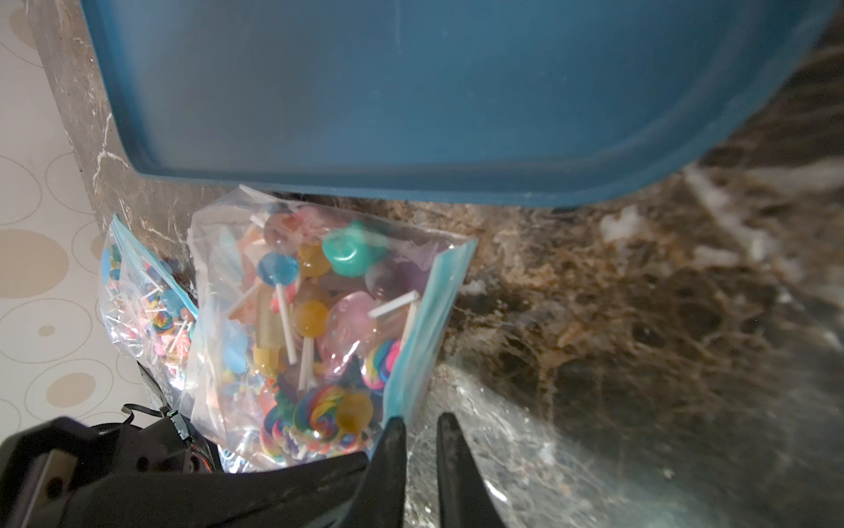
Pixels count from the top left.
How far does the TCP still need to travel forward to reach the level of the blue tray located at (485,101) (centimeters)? Estimated 2.5 centimeters.
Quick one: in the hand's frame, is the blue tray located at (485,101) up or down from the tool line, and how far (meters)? The gripper should go 0.088 meters up.
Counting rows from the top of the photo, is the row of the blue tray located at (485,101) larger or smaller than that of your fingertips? The row number is smaller for the blue tray located at (485,101).
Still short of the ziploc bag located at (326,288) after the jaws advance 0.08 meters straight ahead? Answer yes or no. No.
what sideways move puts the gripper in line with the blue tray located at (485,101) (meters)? 0.016 meters right.
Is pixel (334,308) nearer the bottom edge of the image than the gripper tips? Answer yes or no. No.
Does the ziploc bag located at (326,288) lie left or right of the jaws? That's left.
